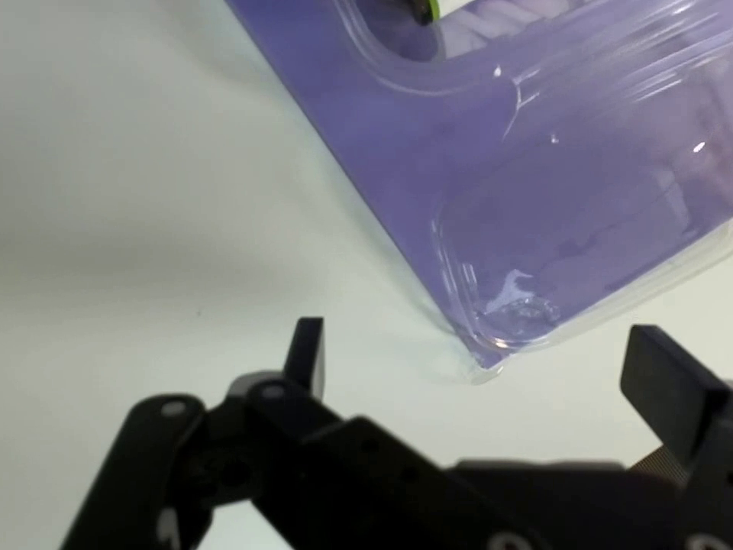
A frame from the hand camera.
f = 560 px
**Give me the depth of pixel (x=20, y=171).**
23.1 cm.

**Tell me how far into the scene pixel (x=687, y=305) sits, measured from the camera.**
32.4 cm.

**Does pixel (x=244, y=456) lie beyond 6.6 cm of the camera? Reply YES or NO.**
YES.

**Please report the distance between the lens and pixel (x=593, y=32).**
24.3 cm.

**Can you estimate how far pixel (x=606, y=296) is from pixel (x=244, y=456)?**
25.3 cm.

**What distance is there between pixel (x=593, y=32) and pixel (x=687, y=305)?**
17.2 cm.

